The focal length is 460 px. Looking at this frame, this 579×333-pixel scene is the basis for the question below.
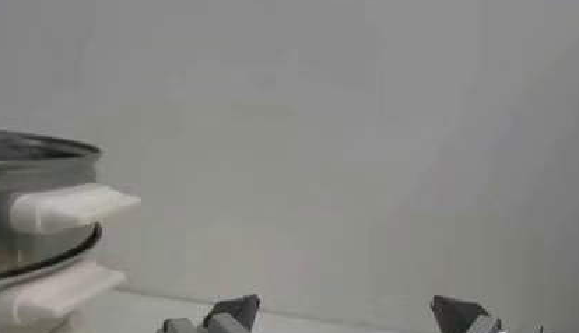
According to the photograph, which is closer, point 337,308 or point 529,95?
point 529,95

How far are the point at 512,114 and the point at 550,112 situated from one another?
46mm

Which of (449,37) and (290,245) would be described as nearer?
(449,37)

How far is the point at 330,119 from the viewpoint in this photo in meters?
0.60

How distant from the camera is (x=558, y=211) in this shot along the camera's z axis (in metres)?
0.56

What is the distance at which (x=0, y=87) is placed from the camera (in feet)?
2.21

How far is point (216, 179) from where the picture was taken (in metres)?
0.63

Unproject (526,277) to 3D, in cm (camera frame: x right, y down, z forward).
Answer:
(31.3, 14.6, 57.2)

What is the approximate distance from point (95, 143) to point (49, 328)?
367 mm

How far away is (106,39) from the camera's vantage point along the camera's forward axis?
2.105ft

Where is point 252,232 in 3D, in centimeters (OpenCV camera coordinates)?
(-5.0, 9.2, 63.1)

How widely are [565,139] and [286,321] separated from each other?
1.415ft

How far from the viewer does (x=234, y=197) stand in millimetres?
631

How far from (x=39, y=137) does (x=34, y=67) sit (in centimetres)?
22.8

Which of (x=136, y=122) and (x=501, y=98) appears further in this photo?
(x=136, y=122)

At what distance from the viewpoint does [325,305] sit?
2.037 feet

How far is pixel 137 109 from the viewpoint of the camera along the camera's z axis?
0.64 m

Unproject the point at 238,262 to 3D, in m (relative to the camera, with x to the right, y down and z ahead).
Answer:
(-0.070, 0.134, 0.638)

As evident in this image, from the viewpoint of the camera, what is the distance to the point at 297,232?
62.0 centimetres

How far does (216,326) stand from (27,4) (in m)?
0.65

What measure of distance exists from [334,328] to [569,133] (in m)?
0.39
